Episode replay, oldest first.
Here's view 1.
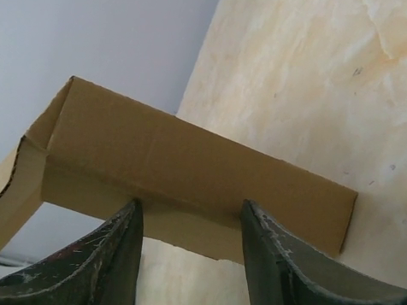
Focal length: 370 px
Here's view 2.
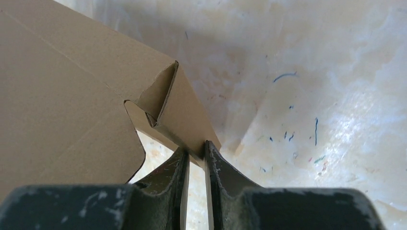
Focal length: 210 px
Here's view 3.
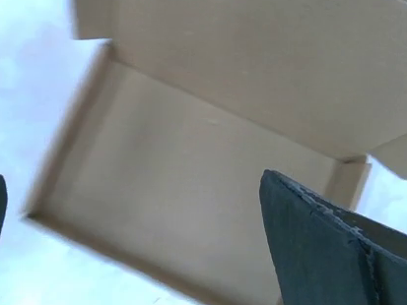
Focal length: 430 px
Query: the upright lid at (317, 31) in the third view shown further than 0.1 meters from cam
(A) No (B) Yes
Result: (B)
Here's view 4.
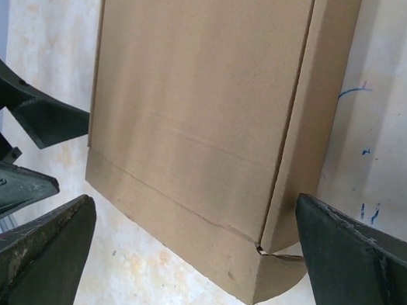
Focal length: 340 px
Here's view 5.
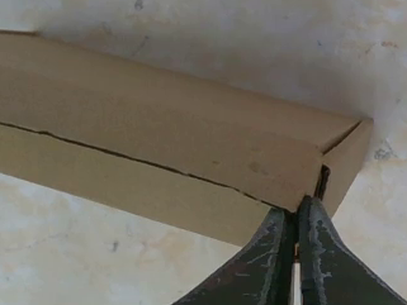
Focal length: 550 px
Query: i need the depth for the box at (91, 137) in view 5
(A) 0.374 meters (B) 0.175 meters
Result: (B)
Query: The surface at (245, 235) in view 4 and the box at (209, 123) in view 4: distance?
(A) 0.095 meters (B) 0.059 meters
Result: (B)
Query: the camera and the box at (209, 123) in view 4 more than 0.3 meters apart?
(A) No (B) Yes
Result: (A)
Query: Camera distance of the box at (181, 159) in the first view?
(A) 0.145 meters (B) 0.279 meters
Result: (A)
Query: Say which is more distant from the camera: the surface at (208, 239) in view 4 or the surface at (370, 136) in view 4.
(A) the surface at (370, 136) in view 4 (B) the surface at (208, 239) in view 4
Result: (B)
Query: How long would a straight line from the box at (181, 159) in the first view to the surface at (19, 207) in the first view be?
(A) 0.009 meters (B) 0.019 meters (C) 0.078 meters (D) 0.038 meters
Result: (C)
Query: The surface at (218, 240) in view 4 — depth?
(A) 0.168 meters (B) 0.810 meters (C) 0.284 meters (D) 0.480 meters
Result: (A)
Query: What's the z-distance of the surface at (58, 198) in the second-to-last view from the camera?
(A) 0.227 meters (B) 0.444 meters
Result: (B)
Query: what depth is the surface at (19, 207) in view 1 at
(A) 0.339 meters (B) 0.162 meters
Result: (B)
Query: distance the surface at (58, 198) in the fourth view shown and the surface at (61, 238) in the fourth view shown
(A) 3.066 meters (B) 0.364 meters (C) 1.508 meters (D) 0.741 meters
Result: (B)
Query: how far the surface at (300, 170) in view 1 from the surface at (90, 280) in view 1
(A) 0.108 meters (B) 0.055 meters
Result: (A)
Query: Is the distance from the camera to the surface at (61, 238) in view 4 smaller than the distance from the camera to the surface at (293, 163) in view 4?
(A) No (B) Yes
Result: (B)
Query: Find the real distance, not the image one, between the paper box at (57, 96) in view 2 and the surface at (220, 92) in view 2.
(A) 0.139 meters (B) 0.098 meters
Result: (A)
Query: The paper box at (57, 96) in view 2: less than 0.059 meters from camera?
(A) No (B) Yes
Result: (A)
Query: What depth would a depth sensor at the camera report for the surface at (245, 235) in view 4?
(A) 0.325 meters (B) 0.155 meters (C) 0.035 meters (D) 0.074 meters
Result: (B)
